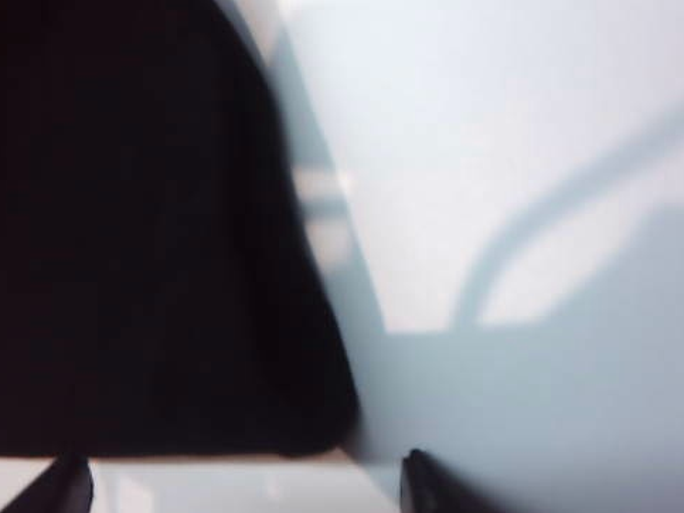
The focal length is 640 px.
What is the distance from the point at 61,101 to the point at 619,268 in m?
0.118

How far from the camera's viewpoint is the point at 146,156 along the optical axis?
12.9 centimetres

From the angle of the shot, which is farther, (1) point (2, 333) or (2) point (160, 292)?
(1) point (2, 333)

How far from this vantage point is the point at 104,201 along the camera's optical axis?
140 millimetres

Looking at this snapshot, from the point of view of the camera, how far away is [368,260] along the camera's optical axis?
0.354ft

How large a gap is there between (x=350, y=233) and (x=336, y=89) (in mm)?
24

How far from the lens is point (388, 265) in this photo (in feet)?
0.347

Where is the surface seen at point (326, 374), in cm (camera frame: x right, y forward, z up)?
(-0.3, 11.7, -2.1)

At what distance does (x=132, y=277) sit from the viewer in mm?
140

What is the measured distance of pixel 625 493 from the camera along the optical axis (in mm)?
91

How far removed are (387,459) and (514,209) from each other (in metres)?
0.050

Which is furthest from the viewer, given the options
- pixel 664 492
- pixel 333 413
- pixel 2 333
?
pixel 2 333

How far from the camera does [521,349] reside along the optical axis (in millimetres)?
95

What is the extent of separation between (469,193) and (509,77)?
17 mm

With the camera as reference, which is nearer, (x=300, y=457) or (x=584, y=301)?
(x=584, y=301)

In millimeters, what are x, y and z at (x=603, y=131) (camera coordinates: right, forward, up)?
(33, 83, 16)

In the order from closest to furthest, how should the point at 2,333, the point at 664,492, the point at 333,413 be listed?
the point at 664,492 < the point at 333,413 < the point at 2,333

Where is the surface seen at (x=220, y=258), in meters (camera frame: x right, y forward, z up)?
(-0.023, 0.122, 0.000)

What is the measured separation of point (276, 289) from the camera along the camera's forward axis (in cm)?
11.9

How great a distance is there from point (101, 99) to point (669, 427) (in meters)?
0.118

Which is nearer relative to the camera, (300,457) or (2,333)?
(300,457)

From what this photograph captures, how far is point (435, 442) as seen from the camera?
107 mm

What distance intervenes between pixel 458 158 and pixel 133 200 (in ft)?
0.239
